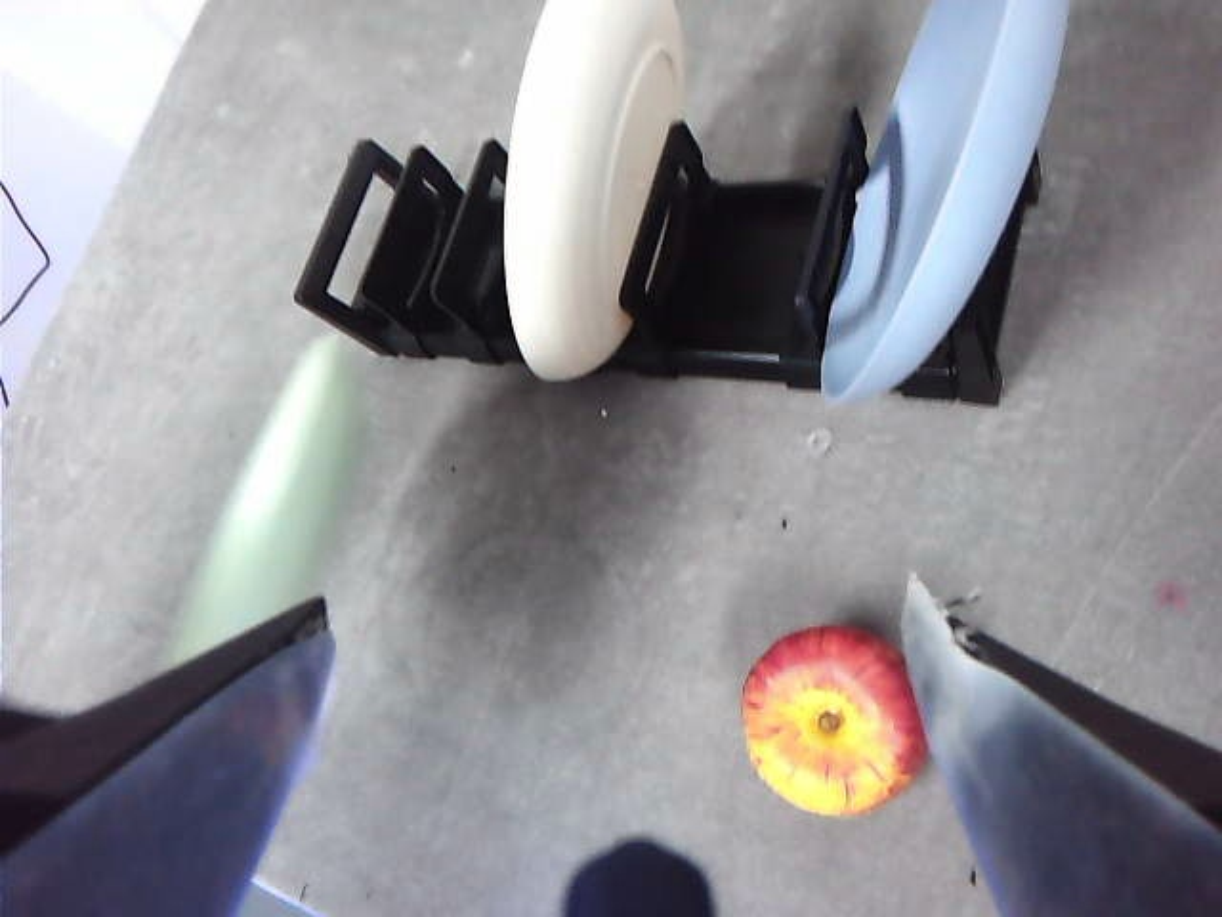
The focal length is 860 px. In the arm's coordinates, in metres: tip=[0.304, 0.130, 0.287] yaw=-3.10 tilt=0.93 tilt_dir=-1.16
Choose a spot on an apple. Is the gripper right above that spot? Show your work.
Apple: at (825, 719)
Spot straight below the gripper: (886, 782)
Error right in the picture ≈ -0.018 m
Error up in the picture ≈ 0.022 m
Picture right, in the arm's axes = (cos(yaw), sin(yaw)) = (cos(-3.10), sin(-3.10)) = (-0.999, -0.042)
Picture up, in the arm's axes = (-sin(yaw), cos(yaw)) = (0.042, -0.999)
Move = error right · picture right + error up · picture up = -0.018 · (-0.999, -0.042) + 0.022 · (0.042, -0.999) = (0.019, -0.021) m
Target = tip + move = (0.304, 0.130) + (0.019, -0.021) = (0.323, 0.109) m
Distance to move = √(0.019² + (-0.021)²) = 0.028 m
Lined up (within 0.02 m)? 0.028 ≥ 0.02, so no
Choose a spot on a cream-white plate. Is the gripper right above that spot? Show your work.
Cream-white plate: at (589, 172)
Spot straight below the gripper: (886, 782)
Error right in the picture ≈ -0.068 m
Error up in the picture ≈ 0.218 m
Picture right, in the arm's axes = (cos(yaw), sin(yaw)) = (cos(-3.10), sin(-3.10)) = (-0.999, -0.042)
Picture up, in the arm's axes = (-sin(yaw), cos(yaw)) = (0.042, -0.999)
Move = error right · picture right + error up · picture up = -0.068 · (-0.999, -0.042) + 0.218 · (0.042, -0.999) = (0.077, -0.215) m
Target = tip + move = (0.304, 0.130) + (0.077, -0.215) = (0.381, -0.085) m
Distance to move = √(0.077² + (-0.215)²) = 0.228 m
Lined up (within 0.02 m)? 0.228 ≥ 0.02, so no
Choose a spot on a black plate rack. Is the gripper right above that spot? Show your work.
Black plate rack: at (745, 287)
Spot straight below the gripper: (886, 782)
Error right in the picture ≈ -0.046 m
Error up in the picture ≈ 0.250 m
Picture right, in the arm's axes = (cos(yaw), sin(yaw)) = (cos(-3.10), sin(-3.10)) = (-0.999, -0.042)
Picture up, in the arm's axes = (-sin(yaw), cos(yaw)) = (0.042, -0.999)
Move = error right · picture right + error up · picture up = -0.046 · (-0.999, -0.042) + 0.250 · (0.042, -0.999) = (0.056, -0.248) m
Target = tip + move = (0.304, 0.130) + (0.056, -0.248) = (0.360, -0.118) m
Distance to move = √(0.056² + (-0.248)²) = 0.254 m
Lined up (within 0.02 m)? 0.254 ≥ 0.02, so no
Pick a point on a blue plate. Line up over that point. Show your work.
Blue plate: at (946, 191)
Spot straight below the gripper: (886, 782)
Error right in the picture ≈ 0.058 m
Error up in the picture ≈ 0.149 m
Picture right, in the arm's axes = (cos(yaw), sin(yaw)) = (cos(-3.10), sin(-3.10)) = (-0.999, -0.042)
Picture up, in the arm's axes = (-sin(yaw), cos(yaw)) = (0.042, -0.999)
Move = error right · picture right + error up · picture up = 0.058 · (-0.999, -0.042) + 0.149 · (0.042, -0.999) = (-0.052, -0.151) m
Target = tip + move = (0.304, 0.130) + (-0.052, -0.151) = (0.252, -0.021) m
Distance to move = √((-0.052)² + (-0.151)²) = 0.160 m
Lined up to begin with (within 0.02 m)? 0.160 ≥ 0.02, so no
